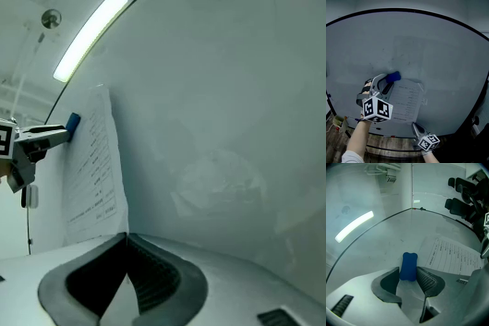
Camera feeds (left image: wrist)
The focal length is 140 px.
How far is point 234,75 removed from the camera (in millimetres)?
123

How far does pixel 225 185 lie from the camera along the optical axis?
0.370ft

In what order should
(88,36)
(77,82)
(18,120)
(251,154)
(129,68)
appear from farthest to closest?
(18,120), (88,36), (77,82), (129,68), (251,154)

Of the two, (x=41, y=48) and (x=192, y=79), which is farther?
(x=41, y=48)

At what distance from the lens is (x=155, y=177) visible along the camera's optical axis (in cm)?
14.7

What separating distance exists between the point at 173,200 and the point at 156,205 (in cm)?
2.0

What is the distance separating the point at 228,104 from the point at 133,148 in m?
0.113

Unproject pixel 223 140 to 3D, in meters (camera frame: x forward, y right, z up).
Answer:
(0.121, 0.052, 0.019)

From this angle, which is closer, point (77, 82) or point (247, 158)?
point (247, 158)

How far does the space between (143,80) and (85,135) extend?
0.454ft

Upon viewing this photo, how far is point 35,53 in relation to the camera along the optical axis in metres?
1.030

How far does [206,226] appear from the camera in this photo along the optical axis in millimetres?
112

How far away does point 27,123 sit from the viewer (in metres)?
1.553

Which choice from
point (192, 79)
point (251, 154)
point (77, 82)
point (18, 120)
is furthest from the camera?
point (18, 120)

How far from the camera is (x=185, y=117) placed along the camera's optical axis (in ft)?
0.466

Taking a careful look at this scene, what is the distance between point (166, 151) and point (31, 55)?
7.714 feet

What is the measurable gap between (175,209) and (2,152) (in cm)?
27.0

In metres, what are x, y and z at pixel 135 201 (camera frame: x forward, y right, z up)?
(0.152, -0.030, -0.044)

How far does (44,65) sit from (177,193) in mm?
2518

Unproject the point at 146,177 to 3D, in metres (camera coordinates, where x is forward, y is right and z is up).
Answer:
(0.152, -0.018, -0.015)

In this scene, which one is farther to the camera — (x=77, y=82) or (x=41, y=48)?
(x=41, y=48)

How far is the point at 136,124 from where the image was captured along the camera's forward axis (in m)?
0.176

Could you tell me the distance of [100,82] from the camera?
0.263 m
